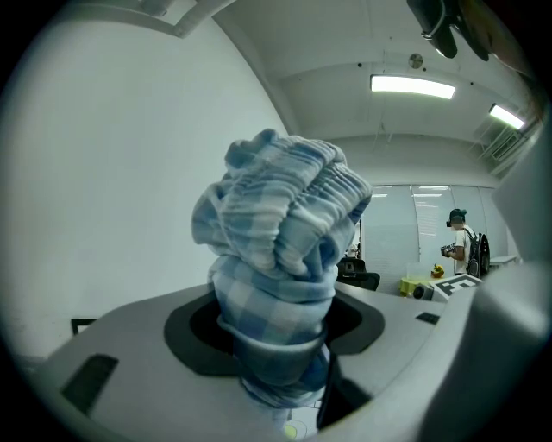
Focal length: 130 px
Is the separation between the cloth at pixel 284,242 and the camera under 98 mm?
Yes
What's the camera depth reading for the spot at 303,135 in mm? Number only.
2516
